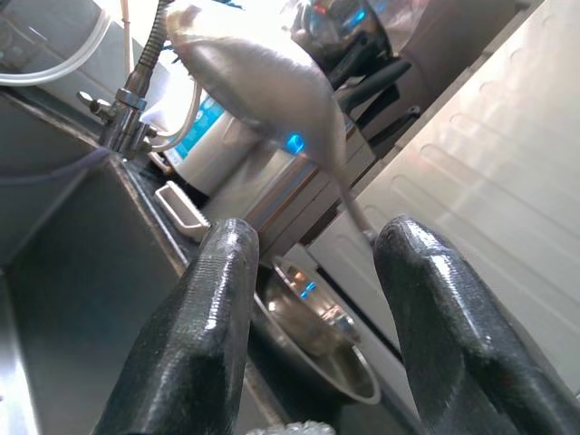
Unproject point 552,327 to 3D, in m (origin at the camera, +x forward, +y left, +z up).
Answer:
(0.472, -0.345, -0.145)

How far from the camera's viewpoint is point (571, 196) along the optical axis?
1.693 feet

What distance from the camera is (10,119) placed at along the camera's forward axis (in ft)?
1.233

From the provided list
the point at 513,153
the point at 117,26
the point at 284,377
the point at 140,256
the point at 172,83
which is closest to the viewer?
the point at 284,377

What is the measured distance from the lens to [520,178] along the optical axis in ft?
1.850

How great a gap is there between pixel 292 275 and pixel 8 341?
327mm

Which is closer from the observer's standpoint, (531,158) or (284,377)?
(284,377)

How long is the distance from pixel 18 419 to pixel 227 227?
393 millimetres

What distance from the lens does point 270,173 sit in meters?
0.444

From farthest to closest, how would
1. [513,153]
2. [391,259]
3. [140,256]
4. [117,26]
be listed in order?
1. [513,153]
2. [117,26]
3. [140,256]
4. [391,259]

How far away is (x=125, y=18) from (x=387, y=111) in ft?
1.158

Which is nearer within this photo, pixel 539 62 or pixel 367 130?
pixel 367 130

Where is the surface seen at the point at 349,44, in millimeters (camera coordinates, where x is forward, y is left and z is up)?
(448, -72, 217)

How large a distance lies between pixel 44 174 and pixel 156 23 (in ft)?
0.829

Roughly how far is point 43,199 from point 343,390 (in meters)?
0.416

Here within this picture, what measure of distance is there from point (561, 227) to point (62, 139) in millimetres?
667

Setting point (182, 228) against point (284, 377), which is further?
point (182, 228)

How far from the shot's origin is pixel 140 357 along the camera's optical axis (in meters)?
0.057

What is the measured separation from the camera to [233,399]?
6.6 centimetres

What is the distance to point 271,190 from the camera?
440 mm

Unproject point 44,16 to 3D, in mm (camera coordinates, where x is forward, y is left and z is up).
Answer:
(374, 259, 211)

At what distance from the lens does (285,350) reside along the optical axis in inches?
11.68

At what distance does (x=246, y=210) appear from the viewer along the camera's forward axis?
439 millimetres
